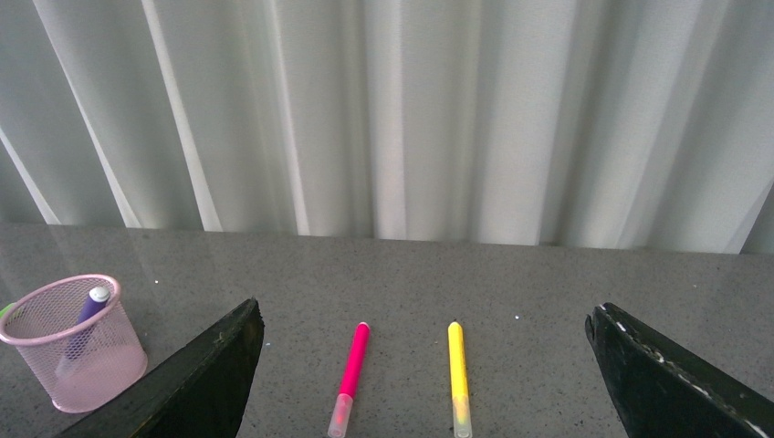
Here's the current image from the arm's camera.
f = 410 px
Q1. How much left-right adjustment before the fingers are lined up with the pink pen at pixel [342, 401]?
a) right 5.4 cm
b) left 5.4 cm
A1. b)

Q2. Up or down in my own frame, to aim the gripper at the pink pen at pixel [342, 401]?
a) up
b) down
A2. b)

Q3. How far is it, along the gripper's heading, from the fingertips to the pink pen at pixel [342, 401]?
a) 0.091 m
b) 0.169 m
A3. b)

